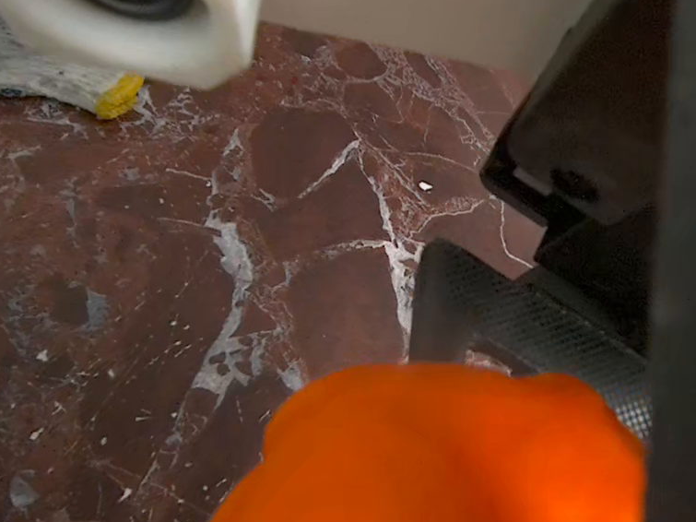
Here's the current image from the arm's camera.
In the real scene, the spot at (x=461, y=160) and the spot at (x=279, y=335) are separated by 0.160 m, point to point.
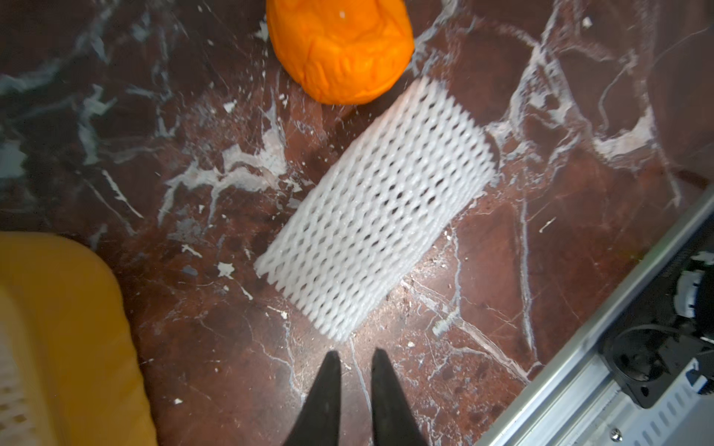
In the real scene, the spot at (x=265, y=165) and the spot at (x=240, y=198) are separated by 0.025 m, point to point.
